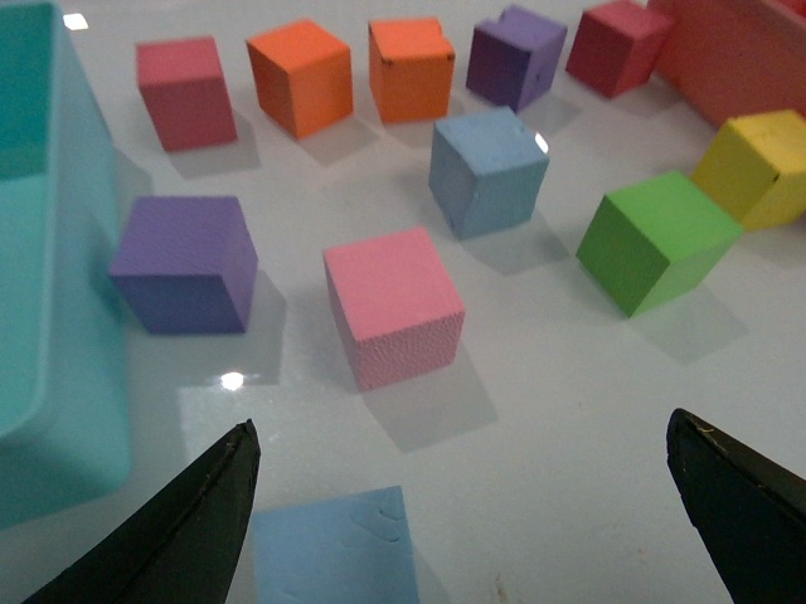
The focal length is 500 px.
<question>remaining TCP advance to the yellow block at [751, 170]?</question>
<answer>26.7 centimeters</answer>
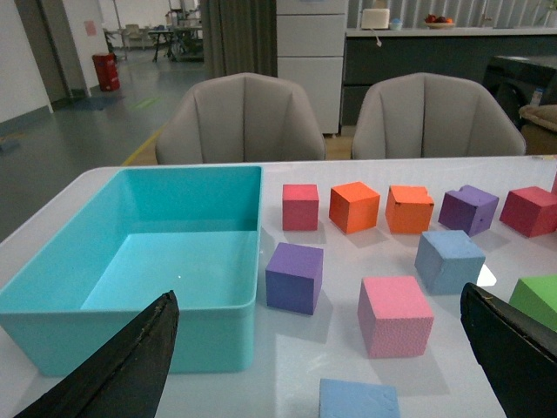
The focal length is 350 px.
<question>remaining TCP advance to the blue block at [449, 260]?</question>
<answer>25.7 centimeters</answer>
